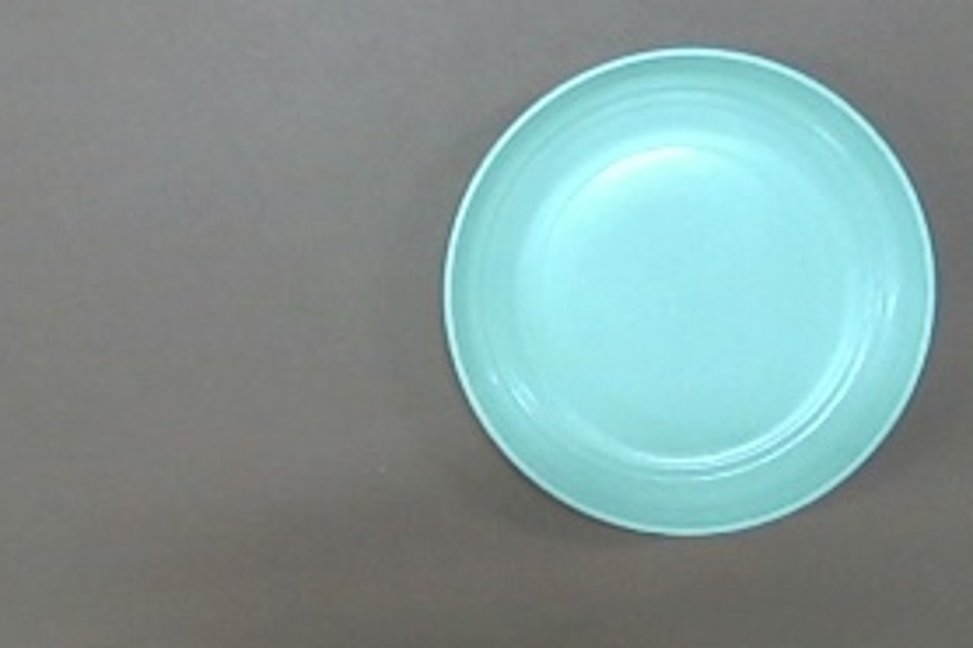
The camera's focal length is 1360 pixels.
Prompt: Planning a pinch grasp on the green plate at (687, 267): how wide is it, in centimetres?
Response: around 19.6 cm

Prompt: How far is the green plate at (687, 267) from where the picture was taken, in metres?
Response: around 0.566 m

